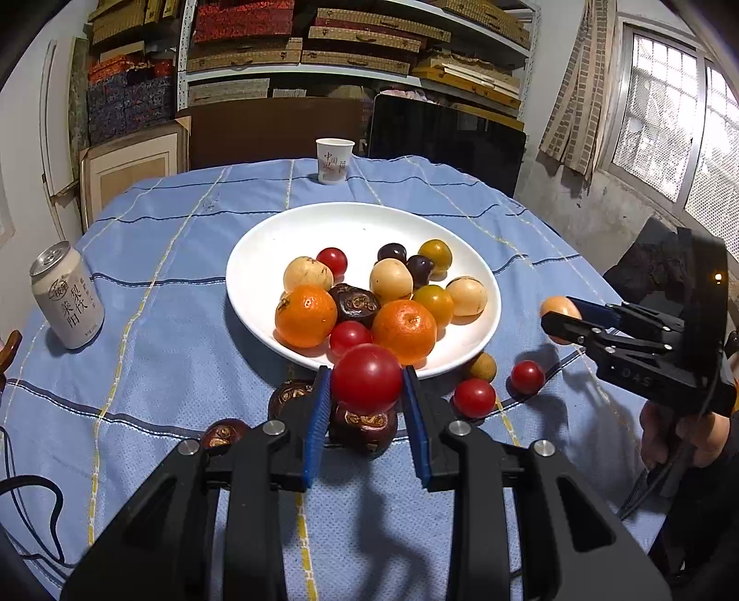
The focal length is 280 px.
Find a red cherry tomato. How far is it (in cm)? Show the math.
Location: (368, 376)
Edges: (351, 412), (382, 347)
Apparent size = sqrt((382 - 351)**2 + (412 - 347)**2) = 72 px
Actual size ~ 3.0 cm
Distance = focal length * actual size / apparent size = 280 * 3.0 / 72 = 11.7 cm
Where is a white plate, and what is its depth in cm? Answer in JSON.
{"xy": [358, 228], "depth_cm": 35.0}
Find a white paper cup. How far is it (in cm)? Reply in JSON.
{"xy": [335, 151], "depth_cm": 45.6}
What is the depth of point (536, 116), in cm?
124.2
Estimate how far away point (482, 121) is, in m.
1.220
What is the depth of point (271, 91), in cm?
101.6
